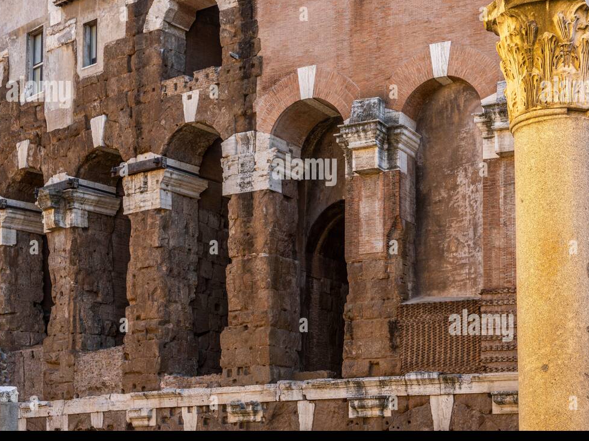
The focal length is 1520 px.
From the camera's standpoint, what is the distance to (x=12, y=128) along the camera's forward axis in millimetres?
28544

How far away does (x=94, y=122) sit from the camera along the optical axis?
86.9ft

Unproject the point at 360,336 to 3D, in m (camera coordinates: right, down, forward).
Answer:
(0.96, 1.69, 22.16)

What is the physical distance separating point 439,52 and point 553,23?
9759 mm

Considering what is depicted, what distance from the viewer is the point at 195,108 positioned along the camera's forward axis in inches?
981

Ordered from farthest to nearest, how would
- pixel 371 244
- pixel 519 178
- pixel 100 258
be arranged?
1. pixel 100 258
2. pixel 371 244
3. pixel 519 178

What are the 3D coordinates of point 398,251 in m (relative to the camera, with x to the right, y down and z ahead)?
(1.52, 0.44, 22.14)

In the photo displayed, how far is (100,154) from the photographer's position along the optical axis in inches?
1053

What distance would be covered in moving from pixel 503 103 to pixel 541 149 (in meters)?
9.08

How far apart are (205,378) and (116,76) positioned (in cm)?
574

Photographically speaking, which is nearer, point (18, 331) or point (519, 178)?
point (519, 178)

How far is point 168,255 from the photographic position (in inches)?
983

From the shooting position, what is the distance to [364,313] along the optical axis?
22.2 meters

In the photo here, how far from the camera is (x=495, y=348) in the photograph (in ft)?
68.3

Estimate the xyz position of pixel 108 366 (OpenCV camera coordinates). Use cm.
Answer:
(-310, 244, 2547)

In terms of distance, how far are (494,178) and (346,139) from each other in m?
2.50

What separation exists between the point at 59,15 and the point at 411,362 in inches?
402

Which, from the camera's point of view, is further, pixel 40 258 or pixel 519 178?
pixel 40 258

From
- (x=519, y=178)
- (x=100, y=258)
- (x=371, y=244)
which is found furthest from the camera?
(x=100, y=258)

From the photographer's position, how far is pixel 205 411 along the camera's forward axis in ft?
77.3

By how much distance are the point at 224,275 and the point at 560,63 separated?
1425 cm

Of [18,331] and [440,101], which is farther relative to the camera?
[18,331]

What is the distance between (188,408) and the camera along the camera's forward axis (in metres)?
23.8
